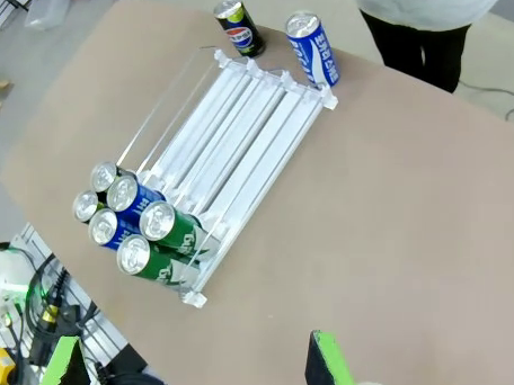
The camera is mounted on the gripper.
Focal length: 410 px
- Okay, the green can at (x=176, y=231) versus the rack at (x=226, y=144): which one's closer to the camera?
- The green can.
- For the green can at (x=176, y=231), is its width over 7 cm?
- No.
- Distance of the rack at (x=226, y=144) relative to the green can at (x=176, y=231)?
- 215 mm.
